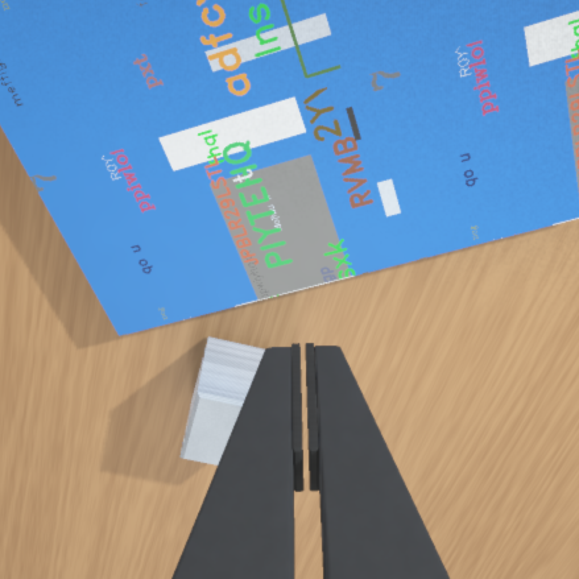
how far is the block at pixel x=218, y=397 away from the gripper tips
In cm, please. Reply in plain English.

roughly 11.2 centimetres

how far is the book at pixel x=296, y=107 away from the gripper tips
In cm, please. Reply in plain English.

roughly 9.4 centimetres

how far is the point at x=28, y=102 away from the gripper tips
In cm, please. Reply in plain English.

roughly 12.6 centimetres

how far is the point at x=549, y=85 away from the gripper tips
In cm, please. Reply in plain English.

roughly 12.0 centimetres

